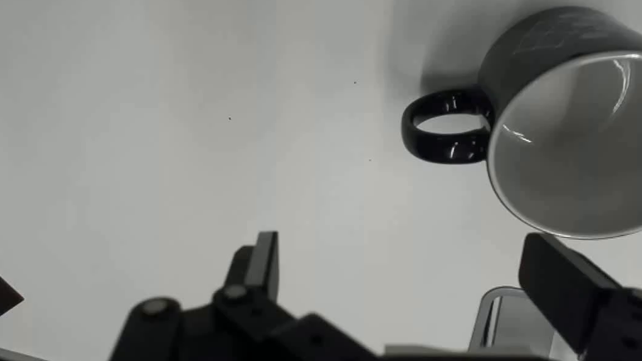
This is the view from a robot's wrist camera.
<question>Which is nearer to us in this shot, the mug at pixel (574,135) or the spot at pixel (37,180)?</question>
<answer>the mug at pixel (574,135)</answer>
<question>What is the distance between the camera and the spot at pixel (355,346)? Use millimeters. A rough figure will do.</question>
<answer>89 mm</answer>
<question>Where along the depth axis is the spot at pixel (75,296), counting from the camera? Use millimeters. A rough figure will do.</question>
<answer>492 mm</answer>
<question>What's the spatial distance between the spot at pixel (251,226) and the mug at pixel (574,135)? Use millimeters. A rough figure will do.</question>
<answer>247 mm</answer>
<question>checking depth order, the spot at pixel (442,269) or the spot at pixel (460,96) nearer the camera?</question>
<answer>the spot at pixel (460,96)</answer>
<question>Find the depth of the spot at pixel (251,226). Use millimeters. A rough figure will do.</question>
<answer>379 mm</answer>
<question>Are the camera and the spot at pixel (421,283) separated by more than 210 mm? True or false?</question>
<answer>true</answer>
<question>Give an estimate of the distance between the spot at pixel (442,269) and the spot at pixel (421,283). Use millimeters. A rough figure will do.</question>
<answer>24 mm</answer>
